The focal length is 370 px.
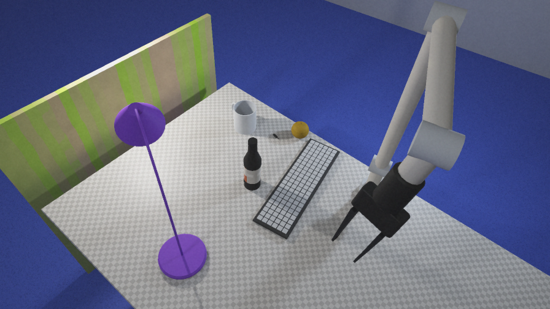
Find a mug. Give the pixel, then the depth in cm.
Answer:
(244,121), 143.7 cm

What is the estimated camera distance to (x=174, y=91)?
159.1 cm

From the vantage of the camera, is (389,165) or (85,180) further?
(85,180)

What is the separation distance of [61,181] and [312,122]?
1.59 metres

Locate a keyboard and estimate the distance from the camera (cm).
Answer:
(296, 189), 131.7 cm

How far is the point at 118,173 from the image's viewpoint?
4.388 ft

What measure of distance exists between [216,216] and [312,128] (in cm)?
137.4

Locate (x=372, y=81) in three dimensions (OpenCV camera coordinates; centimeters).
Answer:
(74.8, -55.6, 284.7)

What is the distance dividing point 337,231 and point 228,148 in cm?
76.6

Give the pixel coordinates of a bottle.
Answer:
(252, 166)

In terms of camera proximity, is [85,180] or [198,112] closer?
[85,180]

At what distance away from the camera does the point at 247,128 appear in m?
1.47

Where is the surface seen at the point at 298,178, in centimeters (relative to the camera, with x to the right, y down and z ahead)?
(8.3, 8.6, 134.8)

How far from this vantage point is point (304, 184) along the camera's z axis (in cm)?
133.4

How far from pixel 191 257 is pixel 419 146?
0.81 m

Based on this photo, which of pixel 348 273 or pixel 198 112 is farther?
pixel 198 112

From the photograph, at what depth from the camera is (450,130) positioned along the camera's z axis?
21.77 inches

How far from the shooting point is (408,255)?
1194 millimetres

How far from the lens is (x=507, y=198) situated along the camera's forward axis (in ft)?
7.24

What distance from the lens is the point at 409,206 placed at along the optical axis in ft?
4.31
